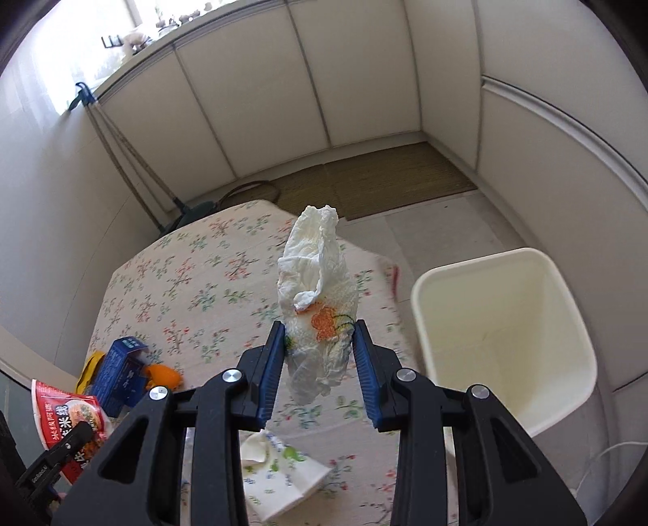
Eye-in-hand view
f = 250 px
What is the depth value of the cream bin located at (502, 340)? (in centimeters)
Looks like 36cm.
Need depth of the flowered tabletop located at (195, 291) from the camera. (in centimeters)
About 36cm.
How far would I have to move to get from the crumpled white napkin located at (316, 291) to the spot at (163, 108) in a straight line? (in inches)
Straight line: 39in.
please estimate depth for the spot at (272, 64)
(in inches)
Depth: 25in.
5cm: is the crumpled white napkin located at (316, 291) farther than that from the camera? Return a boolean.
true
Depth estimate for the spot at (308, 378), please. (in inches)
Maybe 4in.
